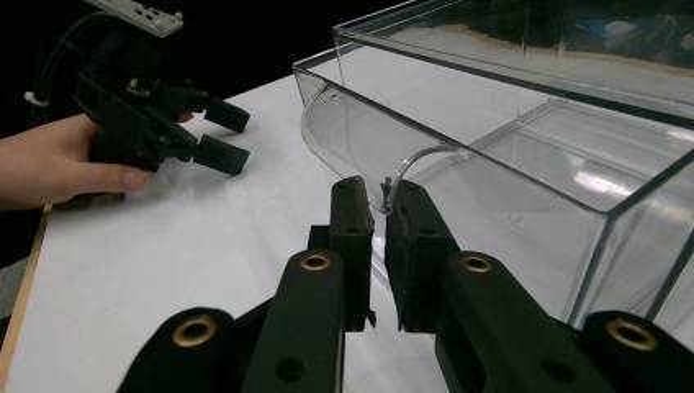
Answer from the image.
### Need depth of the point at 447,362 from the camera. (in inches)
3 inches

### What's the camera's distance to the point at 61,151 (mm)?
280 millimetres

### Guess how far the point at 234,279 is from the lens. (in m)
0.21 metres

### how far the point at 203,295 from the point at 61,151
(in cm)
19 centimetres

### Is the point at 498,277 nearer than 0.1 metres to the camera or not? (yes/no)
Yes

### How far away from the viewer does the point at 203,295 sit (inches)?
8 inches

